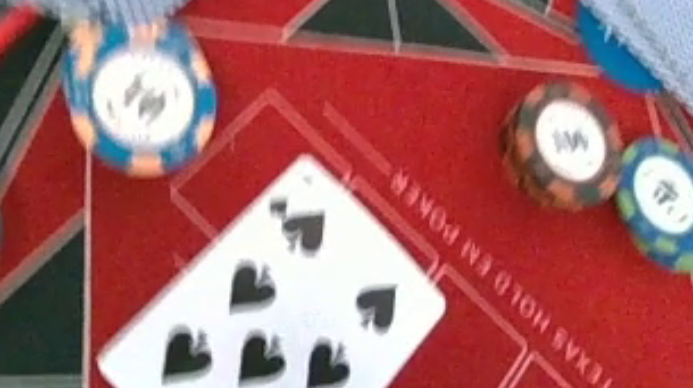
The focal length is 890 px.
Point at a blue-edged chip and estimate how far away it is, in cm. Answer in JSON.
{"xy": [139, 80], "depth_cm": 23.9}
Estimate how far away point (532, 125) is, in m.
0.282
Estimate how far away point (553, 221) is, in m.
0.289
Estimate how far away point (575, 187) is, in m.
0.277
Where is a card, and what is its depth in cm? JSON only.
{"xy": [264, 352], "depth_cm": 23.8}
